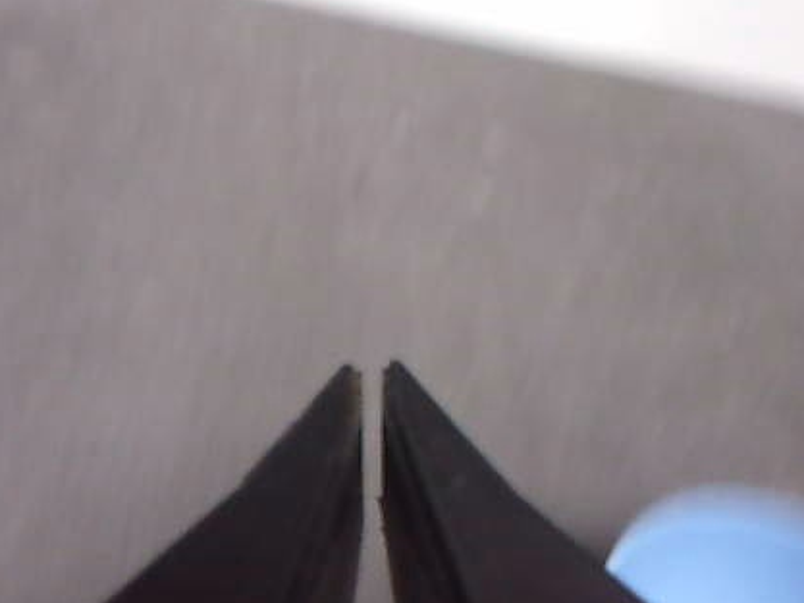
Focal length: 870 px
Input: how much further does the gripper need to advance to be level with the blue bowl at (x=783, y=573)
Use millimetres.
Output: 128 millimetres.
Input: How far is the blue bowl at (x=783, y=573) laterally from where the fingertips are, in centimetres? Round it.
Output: Right: 14 centimetres.
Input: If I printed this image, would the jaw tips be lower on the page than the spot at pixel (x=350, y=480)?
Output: No.
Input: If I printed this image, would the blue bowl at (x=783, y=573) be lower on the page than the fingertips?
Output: Yes.
